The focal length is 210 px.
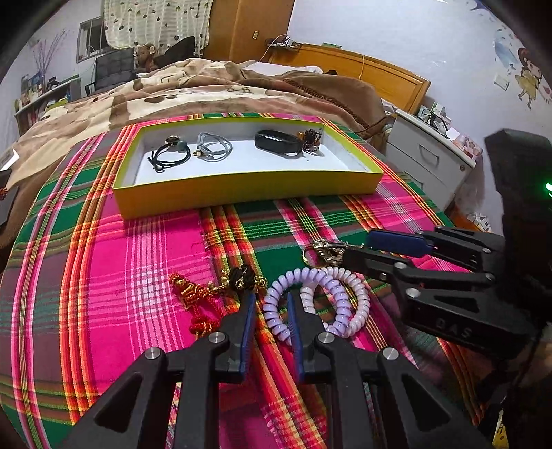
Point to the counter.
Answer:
(86,276)

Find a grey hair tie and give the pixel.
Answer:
(214, 147)

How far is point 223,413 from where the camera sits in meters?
0.082

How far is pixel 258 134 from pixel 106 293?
249 millimetres

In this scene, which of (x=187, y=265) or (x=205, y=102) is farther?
(x=205, y=102)

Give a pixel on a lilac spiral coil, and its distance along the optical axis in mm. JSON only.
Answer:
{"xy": [273, 312], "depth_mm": 122}

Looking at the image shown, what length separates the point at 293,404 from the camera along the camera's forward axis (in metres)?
0.091

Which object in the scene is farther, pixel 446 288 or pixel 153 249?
pixel 153 249

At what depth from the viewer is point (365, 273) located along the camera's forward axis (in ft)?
0.453

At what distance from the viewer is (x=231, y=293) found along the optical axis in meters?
0.132

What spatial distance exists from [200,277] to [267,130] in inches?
9.33

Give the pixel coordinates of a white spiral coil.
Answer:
(355, 301)

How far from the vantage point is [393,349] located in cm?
6.5

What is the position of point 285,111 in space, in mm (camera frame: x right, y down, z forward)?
(37, -406, 575)

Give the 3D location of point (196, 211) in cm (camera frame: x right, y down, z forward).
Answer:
(-6.6, -2.5, 17.1)

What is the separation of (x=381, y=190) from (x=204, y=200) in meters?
0.228

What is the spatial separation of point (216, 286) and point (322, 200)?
139 mm

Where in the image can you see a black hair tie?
(171, 155)

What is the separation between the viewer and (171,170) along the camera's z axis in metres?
0.204

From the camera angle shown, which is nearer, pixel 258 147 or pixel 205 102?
pixel 258 147

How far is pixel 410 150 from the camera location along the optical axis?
705mm

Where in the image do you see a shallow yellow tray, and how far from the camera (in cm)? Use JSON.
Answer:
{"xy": [242, 188], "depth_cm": 17.3}

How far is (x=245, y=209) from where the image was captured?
0.183 m
